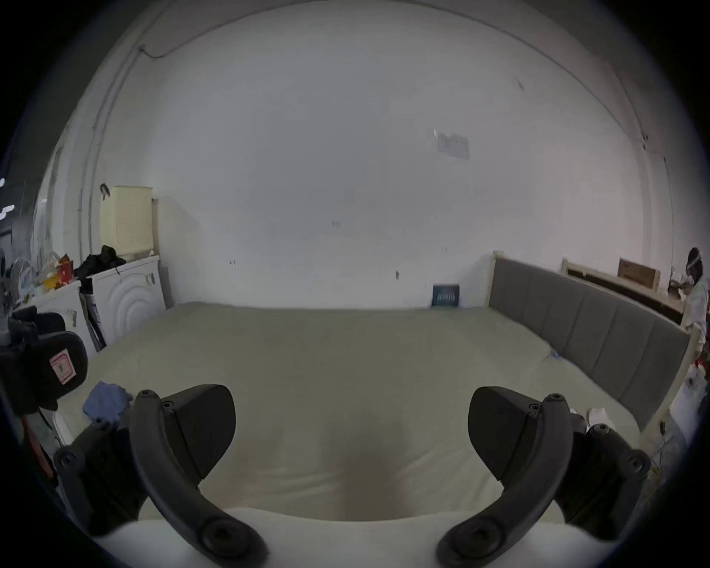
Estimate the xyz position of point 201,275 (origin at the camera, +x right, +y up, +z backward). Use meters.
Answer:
(-1.000, 0.060, -1.135)

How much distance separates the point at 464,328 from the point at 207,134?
5.699ft

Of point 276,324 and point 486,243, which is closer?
point 276,324

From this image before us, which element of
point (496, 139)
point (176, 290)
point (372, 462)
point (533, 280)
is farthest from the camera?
point (176, 290)

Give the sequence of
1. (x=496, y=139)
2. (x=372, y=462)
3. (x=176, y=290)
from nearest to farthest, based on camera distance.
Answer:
(x=372, y=462) → (x=496, y=139) → (x=176, y=290)

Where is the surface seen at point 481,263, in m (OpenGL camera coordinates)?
(0.776, 0.129, -1.140)

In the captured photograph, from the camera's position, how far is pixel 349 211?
3.411 feet

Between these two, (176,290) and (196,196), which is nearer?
(196,196)

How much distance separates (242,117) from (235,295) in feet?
3.595

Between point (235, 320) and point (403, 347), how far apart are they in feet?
2.365

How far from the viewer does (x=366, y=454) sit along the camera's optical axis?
31.7 cm

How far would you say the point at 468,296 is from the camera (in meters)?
1.203

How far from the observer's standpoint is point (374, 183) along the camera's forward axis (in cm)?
99.5

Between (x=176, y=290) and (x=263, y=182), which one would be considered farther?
(x=176, y=290)

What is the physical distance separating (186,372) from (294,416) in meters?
0.407

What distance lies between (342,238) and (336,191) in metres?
0.249

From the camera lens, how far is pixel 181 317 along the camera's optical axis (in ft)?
2.731

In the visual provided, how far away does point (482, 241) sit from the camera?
109.6cm

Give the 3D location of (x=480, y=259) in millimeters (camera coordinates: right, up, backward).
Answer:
(762, 155, -1131)

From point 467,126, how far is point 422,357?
1252mm

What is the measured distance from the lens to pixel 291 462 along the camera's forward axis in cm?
29.2

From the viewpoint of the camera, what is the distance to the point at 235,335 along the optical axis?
0.722 metres

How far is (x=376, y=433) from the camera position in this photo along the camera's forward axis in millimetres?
362
